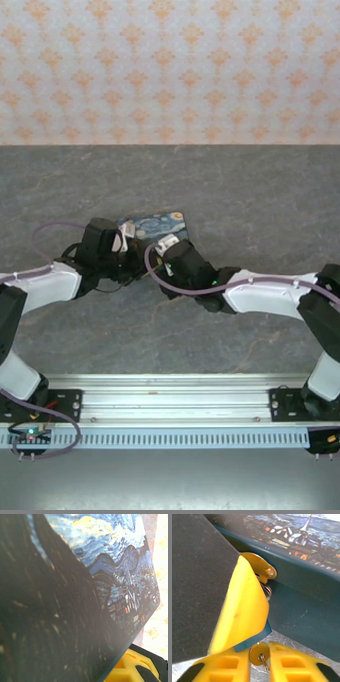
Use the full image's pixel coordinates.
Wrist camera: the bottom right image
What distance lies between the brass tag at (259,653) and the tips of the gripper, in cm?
1.4

